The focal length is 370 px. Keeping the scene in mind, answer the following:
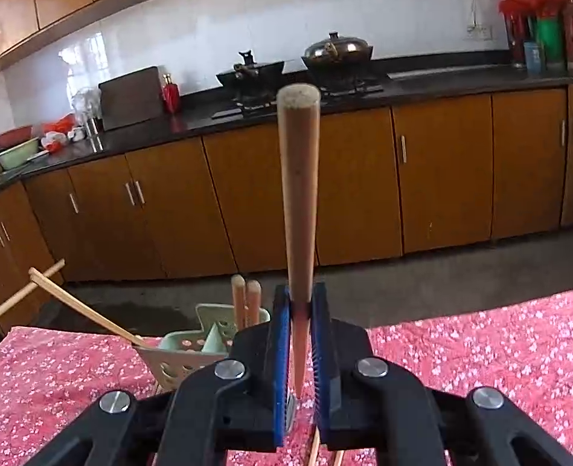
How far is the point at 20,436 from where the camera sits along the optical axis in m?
0.361

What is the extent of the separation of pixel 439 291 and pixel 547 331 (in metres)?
1.051

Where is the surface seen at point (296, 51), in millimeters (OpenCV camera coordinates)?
(46, -906, 1711)

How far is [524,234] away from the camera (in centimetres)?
154.3

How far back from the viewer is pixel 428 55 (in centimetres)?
162.2

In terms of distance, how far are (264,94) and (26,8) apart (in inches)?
57.51

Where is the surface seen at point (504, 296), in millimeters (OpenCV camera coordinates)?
(840, 262, 1259)

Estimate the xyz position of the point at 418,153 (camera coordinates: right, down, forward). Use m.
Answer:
(0.507, -0.299, 1.345)

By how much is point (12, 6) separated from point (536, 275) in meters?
2.953

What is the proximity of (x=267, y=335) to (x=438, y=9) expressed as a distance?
6.452 ft

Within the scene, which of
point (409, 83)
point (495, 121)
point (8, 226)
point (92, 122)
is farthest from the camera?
point (92, 122)

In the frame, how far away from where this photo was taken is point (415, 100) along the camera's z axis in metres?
1.249

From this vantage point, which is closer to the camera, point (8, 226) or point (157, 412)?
point (157, 412)

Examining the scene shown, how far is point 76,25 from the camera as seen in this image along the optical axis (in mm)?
1620

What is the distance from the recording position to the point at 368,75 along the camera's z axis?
1620 mm

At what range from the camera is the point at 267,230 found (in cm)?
158.6

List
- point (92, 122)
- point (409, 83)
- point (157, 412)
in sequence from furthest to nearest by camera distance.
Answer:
point (92, 122) > point (409, 83) > point (157, 412)

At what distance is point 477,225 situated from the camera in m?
1.463

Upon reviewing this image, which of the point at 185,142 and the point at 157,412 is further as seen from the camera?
the point at 185,142

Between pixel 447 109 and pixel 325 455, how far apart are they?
4.174 ft

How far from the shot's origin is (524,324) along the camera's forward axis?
406mm

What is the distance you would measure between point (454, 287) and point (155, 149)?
53.14 inches
